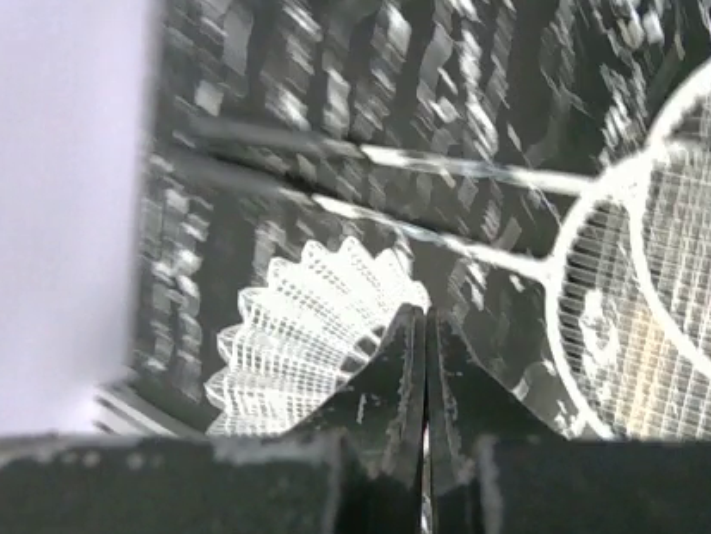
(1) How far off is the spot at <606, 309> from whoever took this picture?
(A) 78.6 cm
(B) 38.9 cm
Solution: B
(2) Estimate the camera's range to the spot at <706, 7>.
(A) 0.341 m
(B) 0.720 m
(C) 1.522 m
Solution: A
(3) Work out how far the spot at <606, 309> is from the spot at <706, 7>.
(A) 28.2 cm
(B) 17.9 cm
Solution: B
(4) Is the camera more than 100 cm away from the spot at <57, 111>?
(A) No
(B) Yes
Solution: A
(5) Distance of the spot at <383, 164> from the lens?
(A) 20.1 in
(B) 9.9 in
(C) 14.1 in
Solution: A
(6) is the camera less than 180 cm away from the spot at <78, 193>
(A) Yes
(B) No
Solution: A
